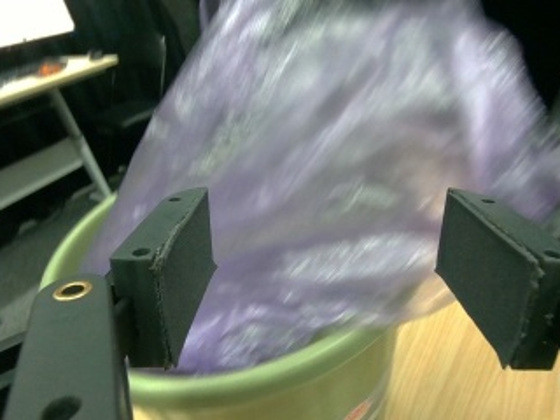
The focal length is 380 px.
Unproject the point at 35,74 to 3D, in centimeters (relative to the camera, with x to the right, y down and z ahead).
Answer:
(-95.2, -53.0, 151.3)

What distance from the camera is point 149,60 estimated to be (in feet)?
6.861

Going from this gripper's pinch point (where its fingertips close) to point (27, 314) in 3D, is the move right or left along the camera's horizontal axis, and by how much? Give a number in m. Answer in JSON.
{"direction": "left", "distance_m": 0.962}

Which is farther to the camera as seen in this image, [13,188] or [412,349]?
[13,188]

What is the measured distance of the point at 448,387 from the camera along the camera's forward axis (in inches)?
12.30

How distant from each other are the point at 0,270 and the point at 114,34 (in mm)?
1299

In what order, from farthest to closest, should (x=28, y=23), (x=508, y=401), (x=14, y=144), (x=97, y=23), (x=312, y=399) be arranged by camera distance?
(x=97, y=23) > (x=14, y=144) > (x=28, y=23) > (x=508, y=401) > (x=312, y=399)

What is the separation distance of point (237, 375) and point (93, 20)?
7.603 ft

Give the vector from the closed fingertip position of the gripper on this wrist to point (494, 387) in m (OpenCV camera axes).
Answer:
(0.164, 0.140, 0.192)

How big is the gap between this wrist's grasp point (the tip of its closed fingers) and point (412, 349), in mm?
287

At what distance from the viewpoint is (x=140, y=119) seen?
6.094 feet

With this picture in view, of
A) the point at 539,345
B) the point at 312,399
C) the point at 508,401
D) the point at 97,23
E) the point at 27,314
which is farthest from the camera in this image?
the point at 97,23

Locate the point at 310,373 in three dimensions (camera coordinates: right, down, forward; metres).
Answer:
(0.011, 0.060, 0.139)

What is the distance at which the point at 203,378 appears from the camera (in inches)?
5.49

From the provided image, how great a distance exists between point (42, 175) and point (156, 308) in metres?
2.083

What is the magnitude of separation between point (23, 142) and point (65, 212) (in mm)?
401

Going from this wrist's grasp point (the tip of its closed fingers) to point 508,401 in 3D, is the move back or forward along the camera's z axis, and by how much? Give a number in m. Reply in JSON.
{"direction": "forward", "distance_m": 0.181}

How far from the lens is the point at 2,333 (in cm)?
139.1

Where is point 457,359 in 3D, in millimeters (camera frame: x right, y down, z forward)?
(159, 134, 332)

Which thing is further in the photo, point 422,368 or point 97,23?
point 97,23

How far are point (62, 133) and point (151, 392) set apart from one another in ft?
7.130

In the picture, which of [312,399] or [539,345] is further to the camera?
[312,399]

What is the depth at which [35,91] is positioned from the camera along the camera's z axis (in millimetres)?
1374

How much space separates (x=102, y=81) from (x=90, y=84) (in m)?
0.072

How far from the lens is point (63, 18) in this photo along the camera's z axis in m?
1.772

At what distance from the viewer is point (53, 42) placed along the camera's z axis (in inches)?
73.12

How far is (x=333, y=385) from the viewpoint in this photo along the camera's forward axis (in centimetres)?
17.0
